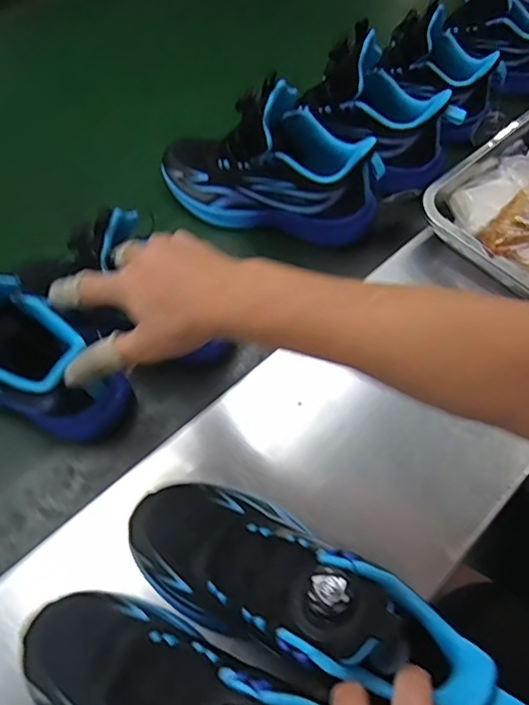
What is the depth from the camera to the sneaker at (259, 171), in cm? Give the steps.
Edges: (161, 165), (384, 165)
Actual size parallel to the image plane: about 23.6 cm
Size in pixels = 384 - 161 = 223 px
Focal length: about 560 px
Depth = focal length * actual size / size in pixels = 560 * 23.6 / 223 = 59.3 cm
